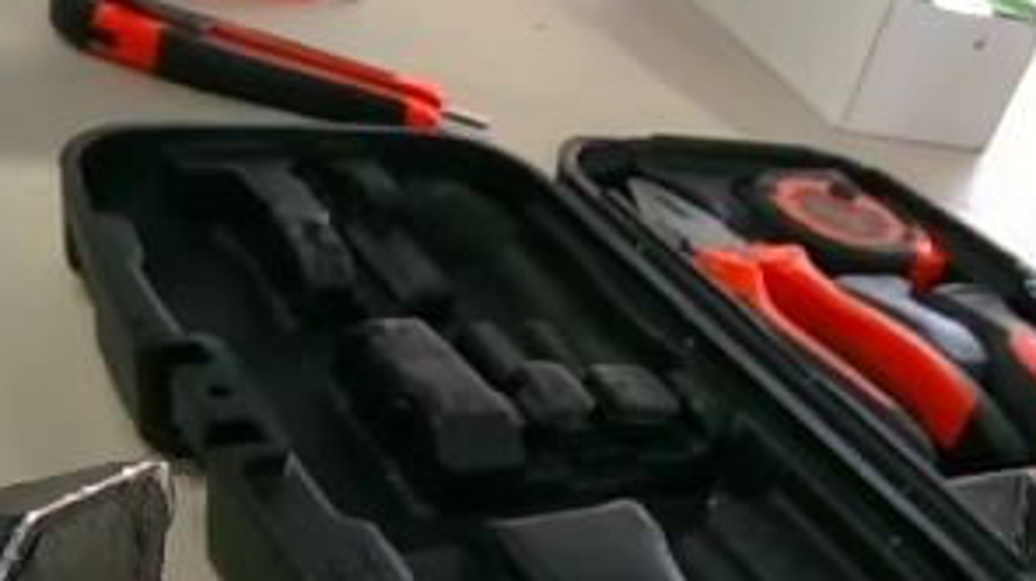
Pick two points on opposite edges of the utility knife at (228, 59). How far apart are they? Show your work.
Actual size ≈ 13.3 cm
Opposite edges: (50, 8), (440, 121)
Size in the image = √((440 − 50)² + (121 − 8)²) = 406 px
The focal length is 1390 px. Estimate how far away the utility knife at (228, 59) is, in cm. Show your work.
Depth = focal length × actual size / size in the image = 1390 × 13.3 / 406 = 45.5 cm
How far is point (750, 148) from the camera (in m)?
0.46
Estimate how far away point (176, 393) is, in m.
0.27
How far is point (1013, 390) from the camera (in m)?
0.38
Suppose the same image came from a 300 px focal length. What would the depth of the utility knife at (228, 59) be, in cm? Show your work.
Depth = focal length × actual size / size in the image = 300 × 13.3 / 406 = 9.8 cm
